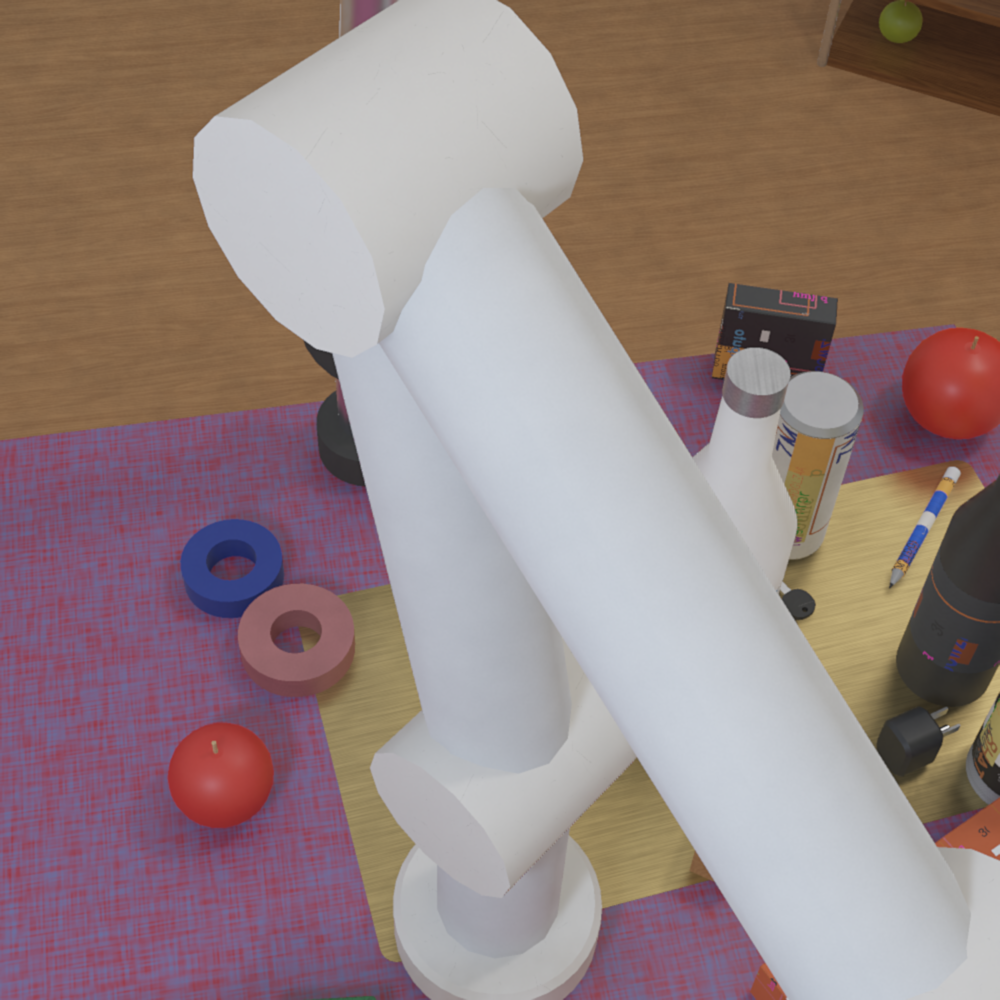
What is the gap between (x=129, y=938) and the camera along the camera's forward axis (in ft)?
3.011

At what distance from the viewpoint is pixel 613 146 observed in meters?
2.755

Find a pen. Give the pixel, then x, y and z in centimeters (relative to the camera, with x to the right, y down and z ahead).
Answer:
[924,525], at (28.2, 1.7, 109.6)

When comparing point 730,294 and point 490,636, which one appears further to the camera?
point 730,294

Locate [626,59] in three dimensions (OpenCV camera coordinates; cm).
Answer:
(22.2, -77.4, 289.5)

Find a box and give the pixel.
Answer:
[776, 327]

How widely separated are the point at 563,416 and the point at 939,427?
0.677 meters

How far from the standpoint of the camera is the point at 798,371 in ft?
3.810

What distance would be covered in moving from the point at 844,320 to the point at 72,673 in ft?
5.725

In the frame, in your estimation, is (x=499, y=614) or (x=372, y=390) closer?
(x=372, y=390)

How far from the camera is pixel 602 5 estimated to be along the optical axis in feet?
9.801

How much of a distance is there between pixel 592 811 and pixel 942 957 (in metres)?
0.474

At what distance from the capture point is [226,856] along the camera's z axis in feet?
3.114

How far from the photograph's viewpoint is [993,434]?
3.802 feet

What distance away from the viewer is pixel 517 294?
1.678 ft

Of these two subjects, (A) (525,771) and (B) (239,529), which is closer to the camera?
(A) (525,771)

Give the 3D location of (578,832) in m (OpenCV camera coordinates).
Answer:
(0.046, 0.194, 0.964)

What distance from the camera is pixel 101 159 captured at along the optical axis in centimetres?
269.9

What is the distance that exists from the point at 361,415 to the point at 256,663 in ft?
1.461
